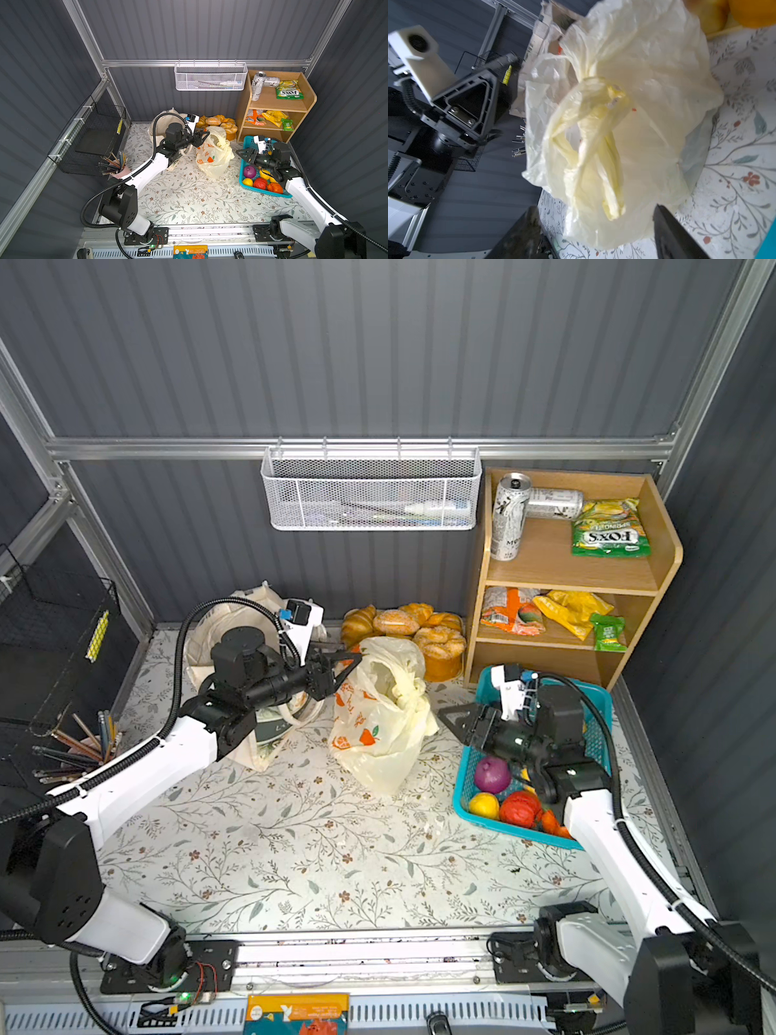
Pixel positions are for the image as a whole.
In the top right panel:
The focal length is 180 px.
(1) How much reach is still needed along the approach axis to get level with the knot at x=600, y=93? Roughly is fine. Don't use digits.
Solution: seven centimetres
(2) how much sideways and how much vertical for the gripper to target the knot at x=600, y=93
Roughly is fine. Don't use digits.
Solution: right by zero centimetres, up by four centimetres
